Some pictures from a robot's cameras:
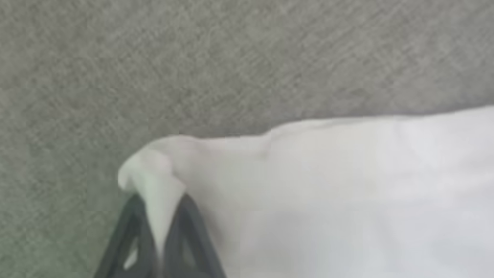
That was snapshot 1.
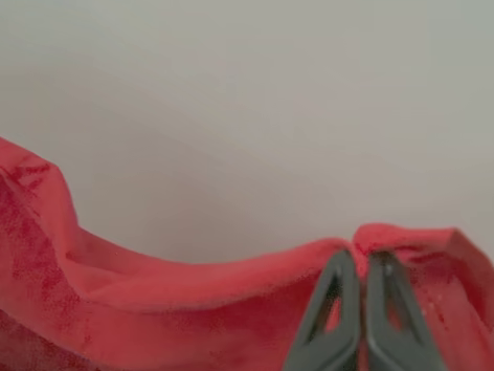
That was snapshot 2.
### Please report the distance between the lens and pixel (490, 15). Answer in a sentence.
I'd estimate 21.5 cm.

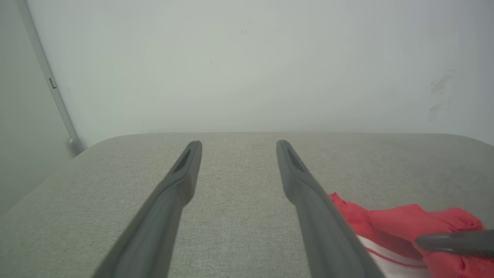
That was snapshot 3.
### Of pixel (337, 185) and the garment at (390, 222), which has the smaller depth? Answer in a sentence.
The garment at (390, 222) is nearer the lens.

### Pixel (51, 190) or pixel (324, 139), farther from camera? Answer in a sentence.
I'd go with pixel (324, 139).

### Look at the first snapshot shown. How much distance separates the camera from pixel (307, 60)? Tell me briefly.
Depth: 11.5 cm.

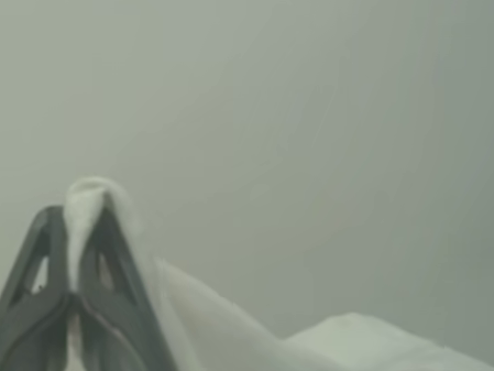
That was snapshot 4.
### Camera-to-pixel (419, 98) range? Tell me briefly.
Estimated at 59.2 cm.

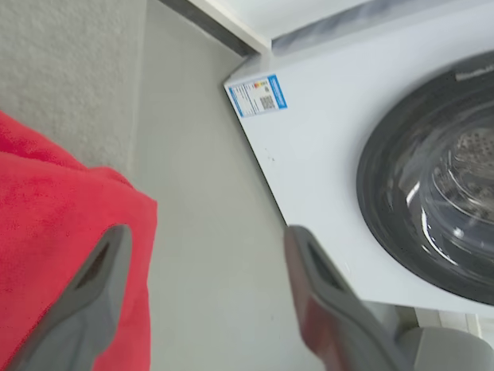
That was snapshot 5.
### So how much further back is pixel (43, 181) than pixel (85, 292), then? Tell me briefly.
6.7 cm.

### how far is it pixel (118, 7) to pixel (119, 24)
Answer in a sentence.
The distance is about 0.9 cm.

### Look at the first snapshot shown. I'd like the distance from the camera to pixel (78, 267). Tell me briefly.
Approximately 10.1 cm.

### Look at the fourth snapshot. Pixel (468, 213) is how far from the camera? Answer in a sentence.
It's roughly 60.7 cm from the lens.

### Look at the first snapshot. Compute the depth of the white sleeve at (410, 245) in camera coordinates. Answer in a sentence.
The depth is 11.3 cm.

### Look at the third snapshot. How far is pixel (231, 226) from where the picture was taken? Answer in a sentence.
The camera is 24.3 cm from pixel (231, 226).

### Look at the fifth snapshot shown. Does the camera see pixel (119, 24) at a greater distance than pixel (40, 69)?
yes

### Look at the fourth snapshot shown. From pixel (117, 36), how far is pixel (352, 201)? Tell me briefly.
approx 27.5 cm

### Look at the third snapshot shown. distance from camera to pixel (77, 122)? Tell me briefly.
Approximately 70.1 cm.

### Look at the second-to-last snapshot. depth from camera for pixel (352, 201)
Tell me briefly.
Estimated at 56.4 cm.

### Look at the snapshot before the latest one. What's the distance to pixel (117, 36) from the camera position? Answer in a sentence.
The camera is 45.1 cm from pixel (117, 36).

